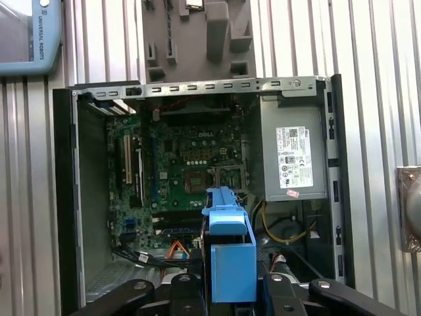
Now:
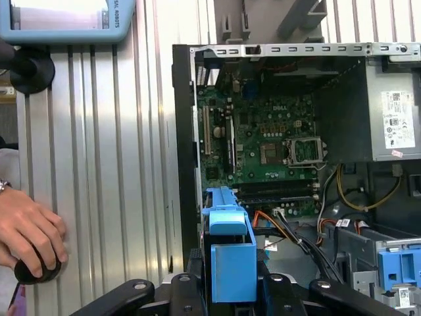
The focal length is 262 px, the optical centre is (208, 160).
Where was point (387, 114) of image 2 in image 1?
[283, 151]
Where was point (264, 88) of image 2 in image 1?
[170, 121]
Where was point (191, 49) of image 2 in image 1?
[73, 92]
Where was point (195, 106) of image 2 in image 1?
[76, 148]
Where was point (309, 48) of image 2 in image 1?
[192, 86]
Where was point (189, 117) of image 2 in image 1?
[69, 161]
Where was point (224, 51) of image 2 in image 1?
[104, 94]
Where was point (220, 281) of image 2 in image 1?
moved
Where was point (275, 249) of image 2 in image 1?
hidden
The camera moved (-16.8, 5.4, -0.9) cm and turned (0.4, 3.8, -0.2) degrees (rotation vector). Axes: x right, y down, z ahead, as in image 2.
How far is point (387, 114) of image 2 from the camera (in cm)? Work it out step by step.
In image 1: (283, 151)
Lens distortion: small
Without the rotation = (283, 151) rotated by (-0.4, -3.8, 0.2) degrees = (265, 153)
Shift in x = 265 - 387 = -122 px
Pixels from centre = 265 - 208 = 57 px
Depth = (focal length * move right - pixels from centre * move ahead) / shift = (262 * (-16.8) - 57 * (-0.9)) / (-122) = (-4401.6 - (-51.3)) / (-122) = -4350.3 / (-122) = 35.7 cm
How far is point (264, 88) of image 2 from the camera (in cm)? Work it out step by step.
In image 1: (170, 121)
Lens distortion: small
Without the rotation = (170, 121) rotated by (-0.4, -3.8, 0.2) degrees = (152, 122)
Shift in x = 152 - 264 = -112 px
Pixels from centre = 152 - 208 = -56 px
Depth = (focal length * move right - pixels from centre * move ahead) / shift = (262 * (-16.8) - (-56) * (-0.9)) / (-112) = (-4401.6 - 50.4) / (-112) = -4452 / (-112) = 39.8 cm
